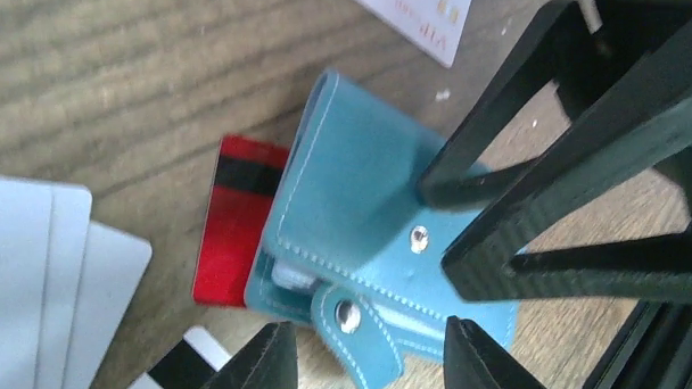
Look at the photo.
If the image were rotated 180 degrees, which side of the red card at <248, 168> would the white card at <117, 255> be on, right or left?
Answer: right
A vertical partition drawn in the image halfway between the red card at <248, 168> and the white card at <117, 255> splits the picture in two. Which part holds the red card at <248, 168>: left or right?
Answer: right
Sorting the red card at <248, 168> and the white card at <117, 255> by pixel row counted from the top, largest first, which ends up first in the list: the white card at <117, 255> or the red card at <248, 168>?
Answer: the white card
